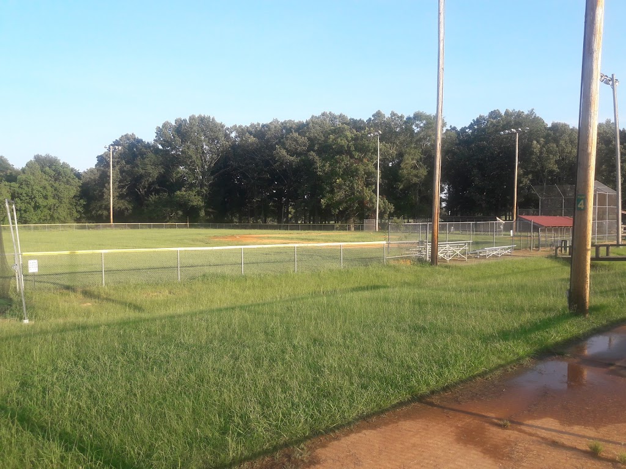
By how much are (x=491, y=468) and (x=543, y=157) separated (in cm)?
6826

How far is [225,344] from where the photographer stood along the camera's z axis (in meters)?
7.39

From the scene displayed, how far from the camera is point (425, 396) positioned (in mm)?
5543

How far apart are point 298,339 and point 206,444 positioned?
136 inches

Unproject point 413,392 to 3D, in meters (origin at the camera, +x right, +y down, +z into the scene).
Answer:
(1.08, 1.70, 5.55)

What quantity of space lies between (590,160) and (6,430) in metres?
10.1

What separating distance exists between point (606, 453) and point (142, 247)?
33.4 meters

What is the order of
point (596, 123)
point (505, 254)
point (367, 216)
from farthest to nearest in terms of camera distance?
point (367, 216) → point (505, 254) → point (596, 123)

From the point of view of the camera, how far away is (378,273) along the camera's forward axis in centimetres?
1858

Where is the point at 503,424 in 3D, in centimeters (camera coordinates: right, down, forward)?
(179, 178, 483)

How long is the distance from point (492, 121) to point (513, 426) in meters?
73.3

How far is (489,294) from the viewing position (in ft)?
40.5

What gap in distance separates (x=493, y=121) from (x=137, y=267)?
62.5m

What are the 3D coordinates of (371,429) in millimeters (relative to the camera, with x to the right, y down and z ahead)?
(529, 1770, 4668)

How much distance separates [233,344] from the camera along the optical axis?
7.37 meters

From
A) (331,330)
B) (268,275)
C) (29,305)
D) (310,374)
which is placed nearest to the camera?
(310,374)

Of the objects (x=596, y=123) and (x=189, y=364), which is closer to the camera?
(x=189, y=364)

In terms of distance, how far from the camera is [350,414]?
486 cm

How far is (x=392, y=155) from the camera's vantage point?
74.4 m

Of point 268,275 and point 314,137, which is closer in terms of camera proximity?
point 268,275

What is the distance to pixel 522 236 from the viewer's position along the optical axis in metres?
37.7

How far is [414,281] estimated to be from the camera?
17484 millimetres
